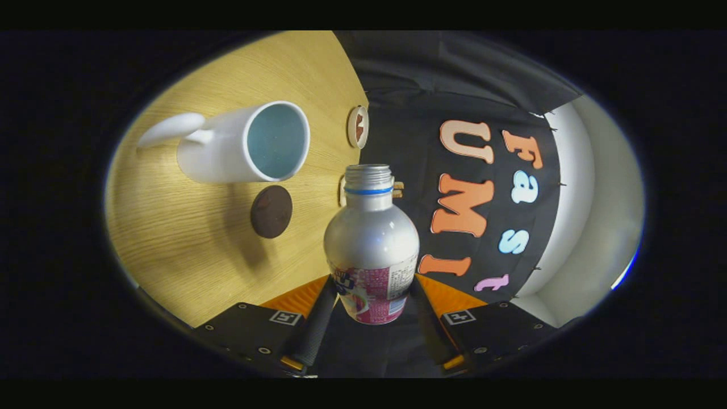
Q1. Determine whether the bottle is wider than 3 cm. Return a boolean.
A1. True

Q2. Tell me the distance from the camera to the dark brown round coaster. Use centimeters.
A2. About 25.6 cm

